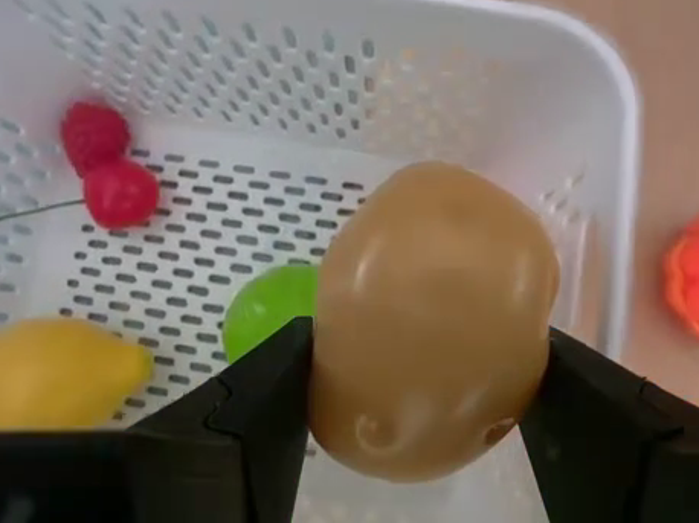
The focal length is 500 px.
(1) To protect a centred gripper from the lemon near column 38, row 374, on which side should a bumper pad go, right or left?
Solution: left
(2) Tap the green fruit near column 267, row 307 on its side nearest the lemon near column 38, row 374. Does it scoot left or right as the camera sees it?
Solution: right
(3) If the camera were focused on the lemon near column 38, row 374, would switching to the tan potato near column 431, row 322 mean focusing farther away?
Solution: no
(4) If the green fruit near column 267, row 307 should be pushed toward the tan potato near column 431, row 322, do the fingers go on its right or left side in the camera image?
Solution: left
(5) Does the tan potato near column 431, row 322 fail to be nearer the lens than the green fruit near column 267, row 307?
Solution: no
